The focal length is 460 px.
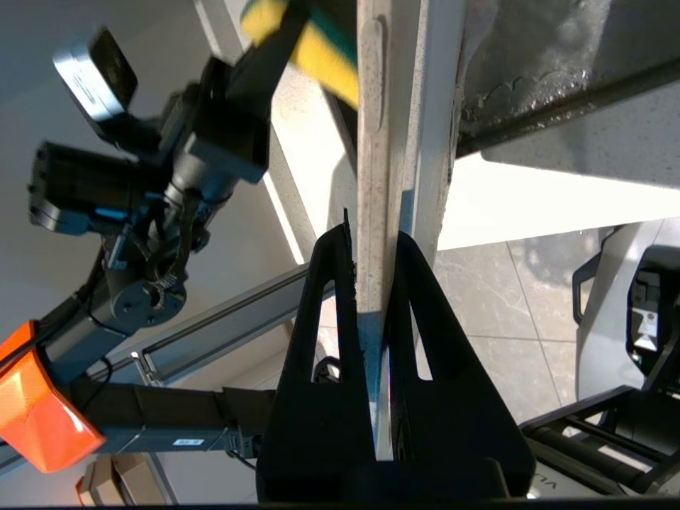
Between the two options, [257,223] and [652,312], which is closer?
[257,223]

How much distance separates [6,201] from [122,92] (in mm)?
385

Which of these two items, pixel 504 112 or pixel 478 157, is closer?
pixel 478 157

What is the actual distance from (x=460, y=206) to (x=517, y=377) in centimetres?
137.3

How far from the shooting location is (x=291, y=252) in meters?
0.782

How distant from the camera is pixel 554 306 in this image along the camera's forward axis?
1.464m

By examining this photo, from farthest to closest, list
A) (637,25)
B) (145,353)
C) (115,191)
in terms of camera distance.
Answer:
(145,353), (637,25), (115,191)

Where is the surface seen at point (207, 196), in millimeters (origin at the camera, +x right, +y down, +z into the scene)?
(-96, -42, 328)

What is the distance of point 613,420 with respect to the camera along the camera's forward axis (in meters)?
0.799

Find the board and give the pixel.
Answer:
[379,140]

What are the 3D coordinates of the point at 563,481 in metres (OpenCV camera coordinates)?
(0.247, 0.251, 0.514)

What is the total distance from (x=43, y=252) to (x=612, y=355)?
119.3 cm

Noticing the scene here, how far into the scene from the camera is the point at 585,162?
15.84 inches

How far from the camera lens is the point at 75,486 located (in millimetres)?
1972

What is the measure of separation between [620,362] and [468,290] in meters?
0.658

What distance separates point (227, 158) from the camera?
0.921ft

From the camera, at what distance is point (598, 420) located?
0.790 meters

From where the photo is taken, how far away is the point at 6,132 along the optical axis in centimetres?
55.7
